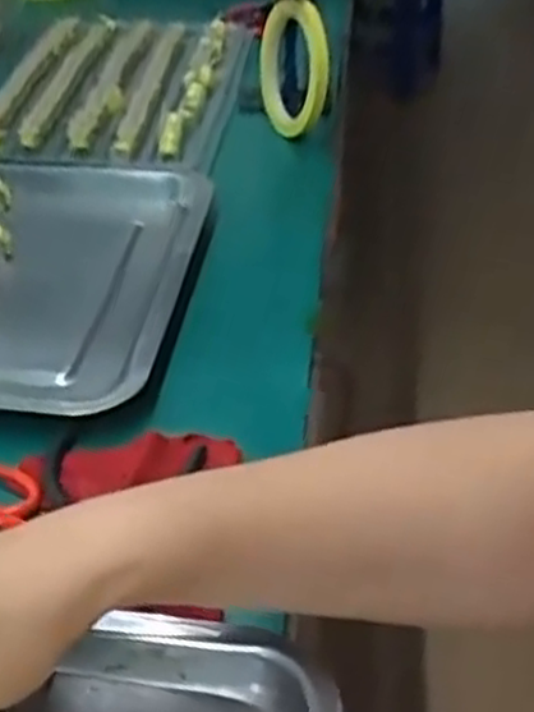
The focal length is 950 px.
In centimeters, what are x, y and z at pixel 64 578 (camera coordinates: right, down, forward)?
(-6.6, 7.2, 29.7)

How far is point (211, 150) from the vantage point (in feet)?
2.573

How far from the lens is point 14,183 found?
2.342ft

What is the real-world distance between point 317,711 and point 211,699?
0.153 feet

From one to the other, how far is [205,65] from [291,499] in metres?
0.635

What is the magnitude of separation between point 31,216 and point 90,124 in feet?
0.438

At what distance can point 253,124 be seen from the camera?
824mm

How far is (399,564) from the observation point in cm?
33.9

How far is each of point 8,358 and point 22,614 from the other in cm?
29.3

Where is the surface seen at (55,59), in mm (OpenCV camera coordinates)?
(-205, -279, 949)

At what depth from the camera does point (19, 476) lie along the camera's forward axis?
46.5 centimetres

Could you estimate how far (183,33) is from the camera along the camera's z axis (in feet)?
3.048

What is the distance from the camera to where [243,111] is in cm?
83.1

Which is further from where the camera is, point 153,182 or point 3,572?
point 153,182

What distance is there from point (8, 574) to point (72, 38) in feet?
2.479

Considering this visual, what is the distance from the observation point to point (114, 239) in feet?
2.240

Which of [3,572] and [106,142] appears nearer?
[3,572]

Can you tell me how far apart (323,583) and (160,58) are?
66.9 centimetres

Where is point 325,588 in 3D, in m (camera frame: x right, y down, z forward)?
(0.021, 0.084, 0.338)

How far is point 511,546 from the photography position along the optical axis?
34.5 centimetres
